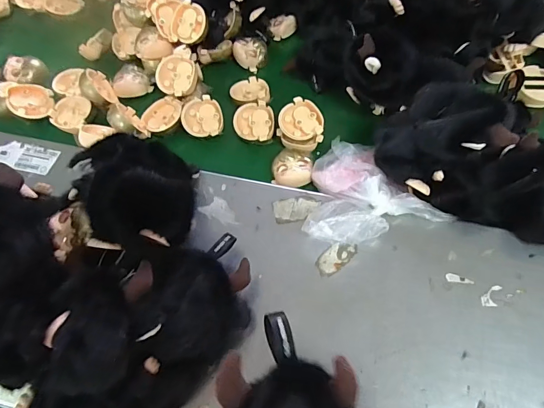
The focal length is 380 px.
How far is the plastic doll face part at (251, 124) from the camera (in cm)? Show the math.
Endpoints: (232, 121), (274, 121)
Physical span ≈ 5.0 cm
Span in the image = 274 - 232 = 42 px
Distance = focal length × physical span / span in the image = 380 × 5.0 / 42 = 45.2 cm
